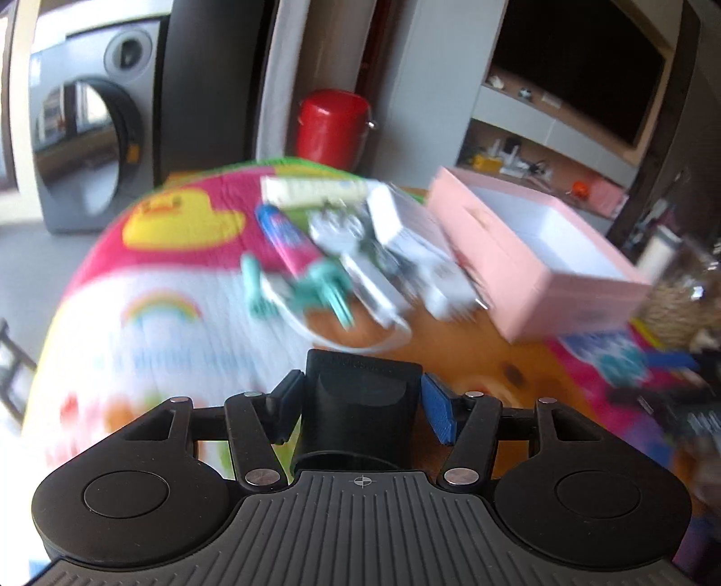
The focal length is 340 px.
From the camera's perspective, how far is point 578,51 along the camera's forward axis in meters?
1.306

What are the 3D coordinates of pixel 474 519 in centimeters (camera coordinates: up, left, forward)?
(-3.9, -2.0, 4.7)

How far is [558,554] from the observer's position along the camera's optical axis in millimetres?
35

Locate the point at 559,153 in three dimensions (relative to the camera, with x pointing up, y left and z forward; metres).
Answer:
(1.019, -1.415, 1.954)

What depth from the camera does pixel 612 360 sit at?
0.253m

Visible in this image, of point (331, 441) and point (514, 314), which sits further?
point (514, 314)

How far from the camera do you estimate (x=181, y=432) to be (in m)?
0.071

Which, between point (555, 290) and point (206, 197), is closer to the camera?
point (555, 290)

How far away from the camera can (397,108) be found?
57.17 inches

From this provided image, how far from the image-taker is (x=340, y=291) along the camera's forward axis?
0.688 feet

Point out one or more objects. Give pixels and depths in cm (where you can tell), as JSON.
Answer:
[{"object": "black cup-like tube", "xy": [358, 408], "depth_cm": 11.7}, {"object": "looping cable", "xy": [362, 350]}, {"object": "counter", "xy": [134, 352], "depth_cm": 15.4}, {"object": "pink box", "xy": [540, 266], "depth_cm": 20.7}, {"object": "pale long tube", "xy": [315, 192], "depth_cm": 33.3}]

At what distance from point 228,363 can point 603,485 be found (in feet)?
0.570

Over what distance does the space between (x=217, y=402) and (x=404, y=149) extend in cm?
167.5

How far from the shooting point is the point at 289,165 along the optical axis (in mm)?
410

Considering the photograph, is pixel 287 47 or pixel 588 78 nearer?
pixel 287 47

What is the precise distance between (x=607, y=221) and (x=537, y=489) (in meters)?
2.913

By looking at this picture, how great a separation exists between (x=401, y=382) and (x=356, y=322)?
9.1 centimetres

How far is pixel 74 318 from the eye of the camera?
163 mm
